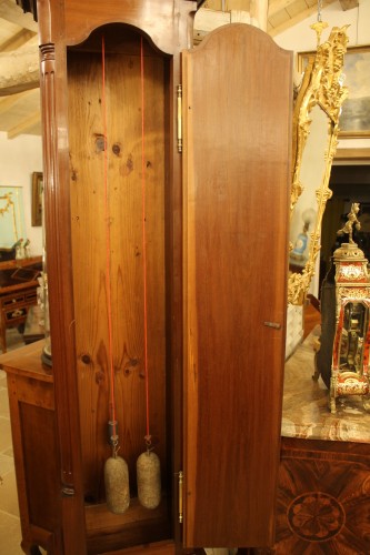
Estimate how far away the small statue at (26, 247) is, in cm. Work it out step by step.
Endpoints: (26, 238), (26, 258)
Real size ≈ 24.1 cm
Apparent size = 258 - 238 = 20 px
Focal length ≈ 420 px
Depth = focal length × real size / apparent size = 420 × 24.1 / 20 = 506.1 cm
